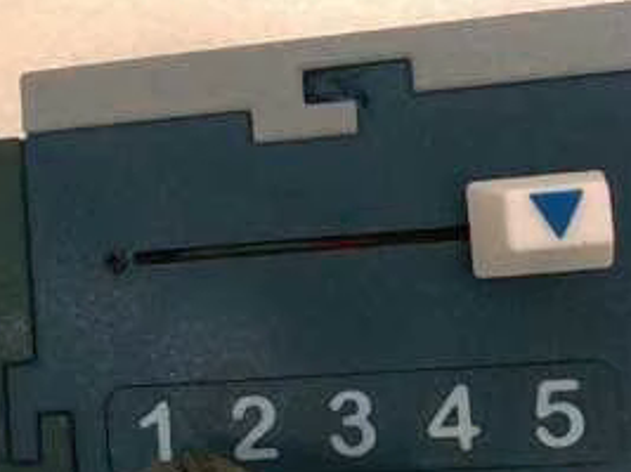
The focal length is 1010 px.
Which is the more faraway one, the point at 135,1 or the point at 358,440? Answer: point at 135,1
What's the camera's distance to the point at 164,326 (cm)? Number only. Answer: 15.6
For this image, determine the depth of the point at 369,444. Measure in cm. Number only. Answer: 15.4
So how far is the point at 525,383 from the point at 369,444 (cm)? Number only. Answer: 2.4
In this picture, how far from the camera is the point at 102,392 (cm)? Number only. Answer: 15.5
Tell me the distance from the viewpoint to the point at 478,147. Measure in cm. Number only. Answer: 15.8
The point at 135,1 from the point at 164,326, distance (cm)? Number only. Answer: 11.9
